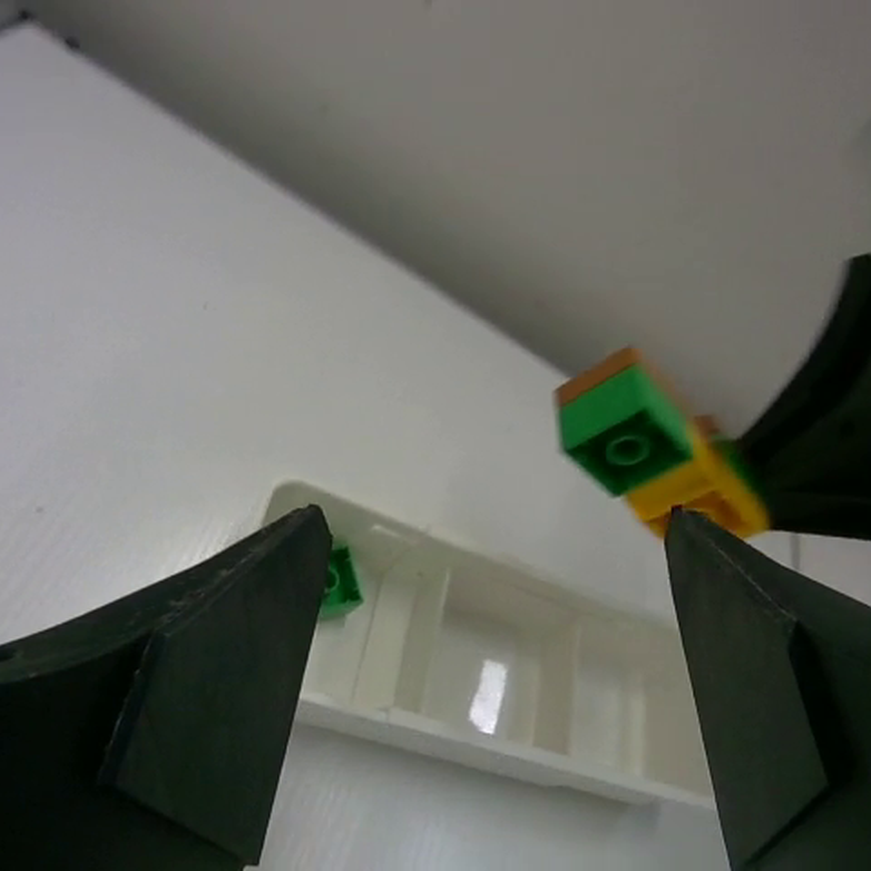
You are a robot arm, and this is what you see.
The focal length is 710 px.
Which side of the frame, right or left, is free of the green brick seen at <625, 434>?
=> Left.
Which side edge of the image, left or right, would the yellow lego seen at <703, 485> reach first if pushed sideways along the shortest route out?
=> Right.
